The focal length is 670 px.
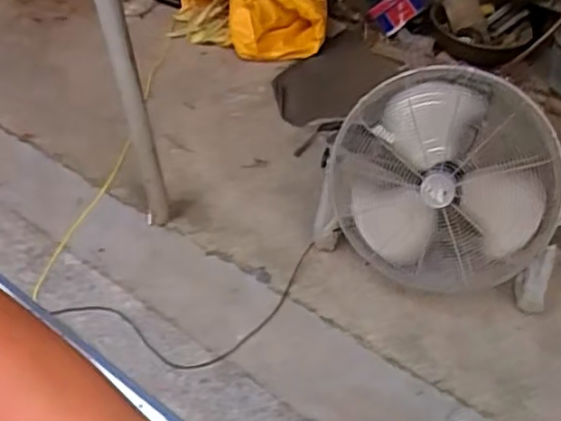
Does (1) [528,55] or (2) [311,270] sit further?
(1) [528,55]

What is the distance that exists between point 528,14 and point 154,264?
4.883ft

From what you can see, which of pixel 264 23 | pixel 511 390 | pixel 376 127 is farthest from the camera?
pixel 264 23

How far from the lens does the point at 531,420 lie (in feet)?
4.80

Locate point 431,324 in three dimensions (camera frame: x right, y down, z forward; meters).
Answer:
(0.357, 0.271, 1.581)

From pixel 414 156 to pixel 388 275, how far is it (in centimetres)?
29.3

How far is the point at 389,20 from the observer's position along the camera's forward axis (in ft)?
7.46

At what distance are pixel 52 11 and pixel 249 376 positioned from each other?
1.45m

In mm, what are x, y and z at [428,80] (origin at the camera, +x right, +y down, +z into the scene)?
(335, -293, 1509)

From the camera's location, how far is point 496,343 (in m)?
1.57

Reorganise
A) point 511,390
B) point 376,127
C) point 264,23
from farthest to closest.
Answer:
point 264,23 → point 376,127 → point 511,390

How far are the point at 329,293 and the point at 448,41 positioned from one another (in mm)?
1039

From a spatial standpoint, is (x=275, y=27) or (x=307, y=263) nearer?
(x=307, y=263)

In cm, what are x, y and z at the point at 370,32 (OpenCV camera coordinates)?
(31.3, -61.7, 231.9)

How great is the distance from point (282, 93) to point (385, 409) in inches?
38.59

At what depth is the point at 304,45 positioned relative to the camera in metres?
2.19

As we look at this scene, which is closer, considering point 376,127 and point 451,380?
point 451,380

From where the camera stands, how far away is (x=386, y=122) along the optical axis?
5.240 feet

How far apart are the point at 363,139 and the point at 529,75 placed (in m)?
0.88

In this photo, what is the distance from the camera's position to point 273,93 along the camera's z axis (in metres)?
2.06

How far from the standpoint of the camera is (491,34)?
225.2cm

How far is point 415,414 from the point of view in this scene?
149.6cm

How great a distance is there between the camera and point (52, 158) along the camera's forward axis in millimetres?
2015
